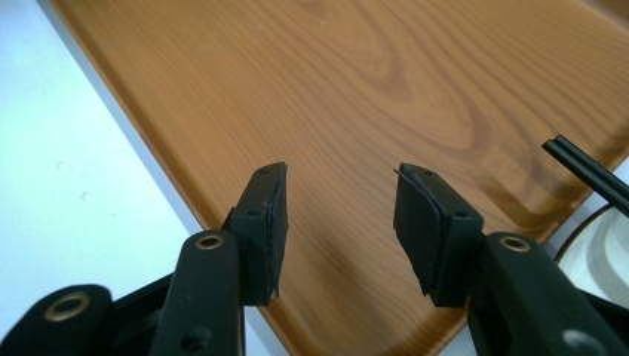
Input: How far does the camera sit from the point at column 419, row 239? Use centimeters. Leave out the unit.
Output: 9
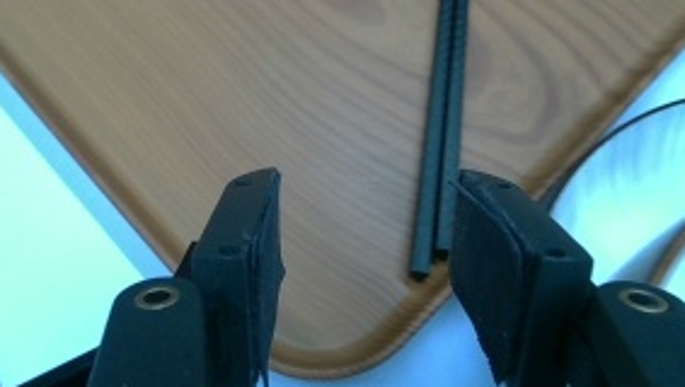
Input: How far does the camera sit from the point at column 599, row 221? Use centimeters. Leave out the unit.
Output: 17
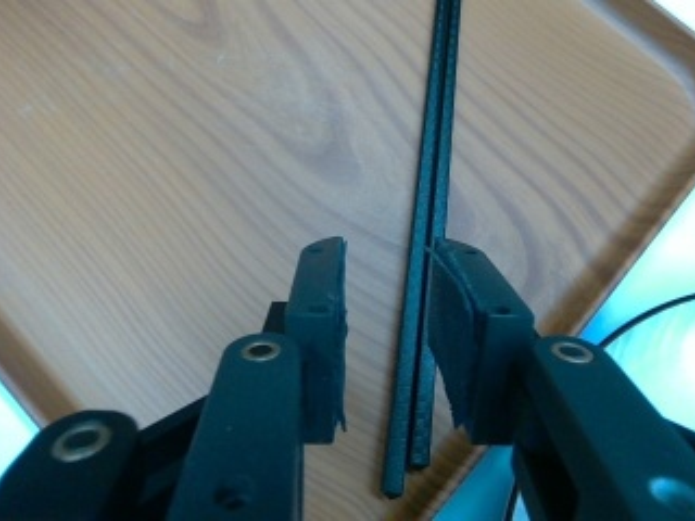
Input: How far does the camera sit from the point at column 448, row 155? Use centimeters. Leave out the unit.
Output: 17
